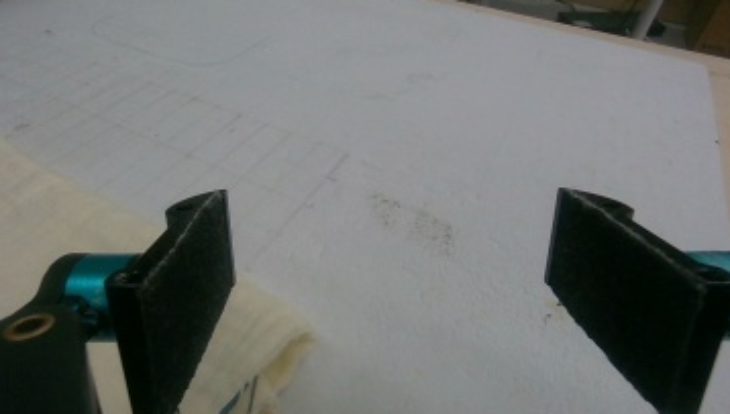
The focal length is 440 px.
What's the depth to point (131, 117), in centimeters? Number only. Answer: 27.0
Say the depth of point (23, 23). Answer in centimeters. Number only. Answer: 36.1
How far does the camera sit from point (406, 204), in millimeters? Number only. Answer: 230
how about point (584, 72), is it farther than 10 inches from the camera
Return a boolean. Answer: True
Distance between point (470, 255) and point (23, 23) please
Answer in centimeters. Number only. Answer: 41.5
